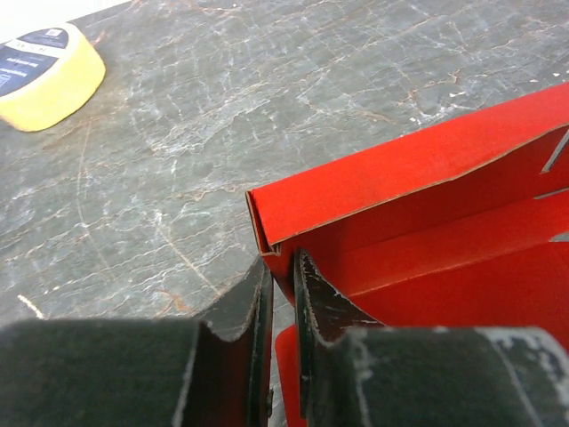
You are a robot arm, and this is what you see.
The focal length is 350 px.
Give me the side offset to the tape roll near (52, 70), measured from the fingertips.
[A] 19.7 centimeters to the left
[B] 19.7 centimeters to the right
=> [A]
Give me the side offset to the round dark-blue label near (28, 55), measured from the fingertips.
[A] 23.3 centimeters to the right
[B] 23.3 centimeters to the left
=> [B]
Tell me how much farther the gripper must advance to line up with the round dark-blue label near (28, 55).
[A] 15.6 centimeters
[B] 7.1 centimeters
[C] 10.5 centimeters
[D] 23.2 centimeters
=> [D]
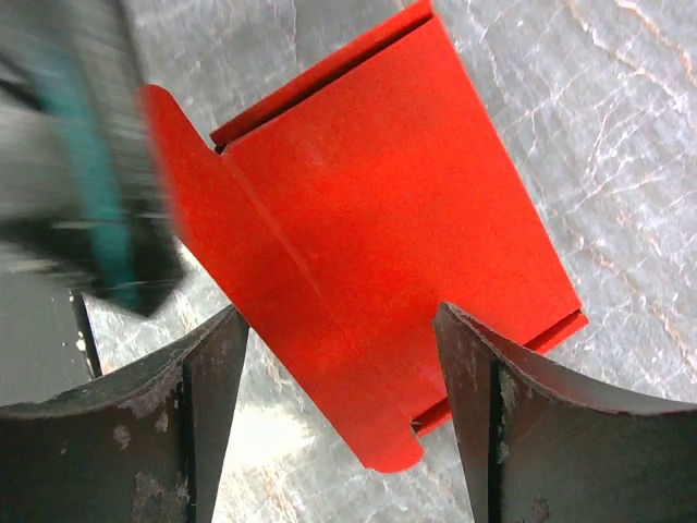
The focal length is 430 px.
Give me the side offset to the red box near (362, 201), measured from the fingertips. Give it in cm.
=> 0.7 centimeters to the right
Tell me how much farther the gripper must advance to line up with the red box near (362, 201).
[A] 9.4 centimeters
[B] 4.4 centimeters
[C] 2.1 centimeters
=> [C]
